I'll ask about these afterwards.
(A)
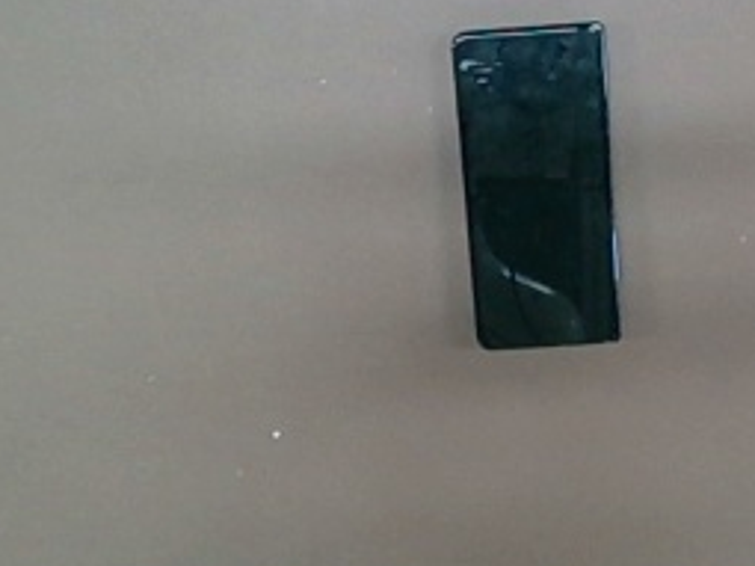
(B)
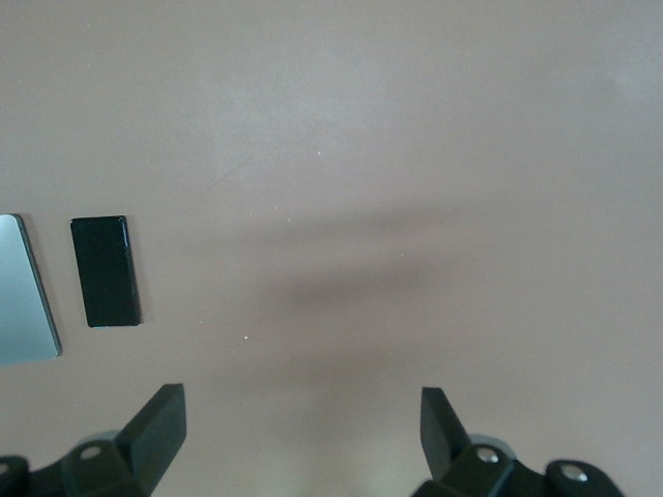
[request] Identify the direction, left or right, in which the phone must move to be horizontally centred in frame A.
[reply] left
